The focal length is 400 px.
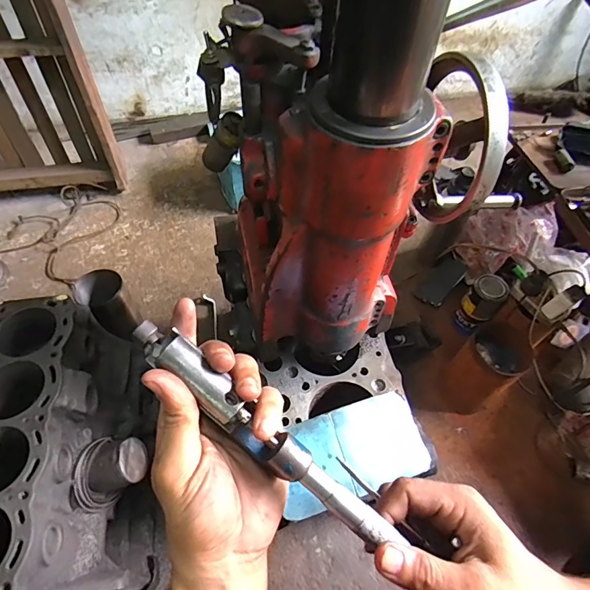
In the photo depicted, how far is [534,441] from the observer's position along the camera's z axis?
31.59 inches

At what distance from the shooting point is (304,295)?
1.410 feet

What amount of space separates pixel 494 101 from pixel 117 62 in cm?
123.3

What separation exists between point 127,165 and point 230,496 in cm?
120.9

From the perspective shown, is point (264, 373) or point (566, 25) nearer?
point (264, 373)

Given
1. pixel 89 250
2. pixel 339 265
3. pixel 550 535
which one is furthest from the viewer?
pixel 89 250

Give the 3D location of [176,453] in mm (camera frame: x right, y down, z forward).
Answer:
(-66, 88, 224)

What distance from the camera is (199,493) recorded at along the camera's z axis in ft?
0.73

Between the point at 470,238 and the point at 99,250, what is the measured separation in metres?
0.93

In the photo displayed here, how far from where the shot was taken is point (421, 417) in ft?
2.71

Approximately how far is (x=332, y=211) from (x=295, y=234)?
6.1 centimetres

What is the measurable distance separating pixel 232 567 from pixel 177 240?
94.0 cm

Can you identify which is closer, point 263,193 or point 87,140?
point 263,193

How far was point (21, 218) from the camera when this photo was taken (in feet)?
3.56

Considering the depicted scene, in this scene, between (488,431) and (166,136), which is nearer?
(488,431)

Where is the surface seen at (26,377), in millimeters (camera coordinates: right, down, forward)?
(-405, 124, 610)

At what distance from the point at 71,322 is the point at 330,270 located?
45.7 centimetres

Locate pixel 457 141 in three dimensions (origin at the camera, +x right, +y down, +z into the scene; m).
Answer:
(0.159, -0.151, 0.397)

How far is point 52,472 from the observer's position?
52.3 cm

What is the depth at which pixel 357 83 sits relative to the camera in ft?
0.84

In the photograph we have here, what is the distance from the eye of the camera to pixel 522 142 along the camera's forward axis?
78.9 cm

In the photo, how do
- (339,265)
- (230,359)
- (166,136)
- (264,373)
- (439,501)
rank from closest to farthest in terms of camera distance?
(230,359) → (439,501) → (339,265) → (264,373) → (166,136)

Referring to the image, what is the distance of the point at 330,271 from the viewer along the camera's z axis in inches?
14.99
